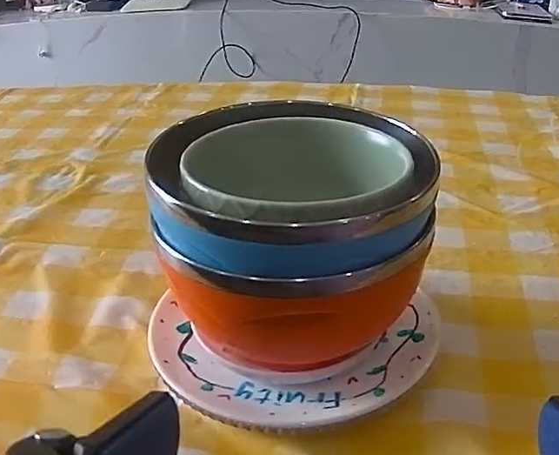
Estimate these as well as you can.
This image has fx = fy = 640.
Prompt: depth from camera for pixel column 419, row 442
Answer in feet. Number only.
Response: 0.9

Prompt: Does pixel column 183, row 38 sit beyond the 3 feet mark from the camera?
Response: Yes.

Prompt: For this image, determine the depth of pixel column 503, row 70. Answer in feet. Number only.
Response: 5.4

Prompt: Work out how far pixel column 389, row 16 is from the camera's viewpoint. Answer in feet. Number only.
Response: 5.4

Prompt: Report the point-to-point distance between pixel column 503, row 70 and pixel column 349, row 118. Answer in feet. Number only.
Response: 4.9

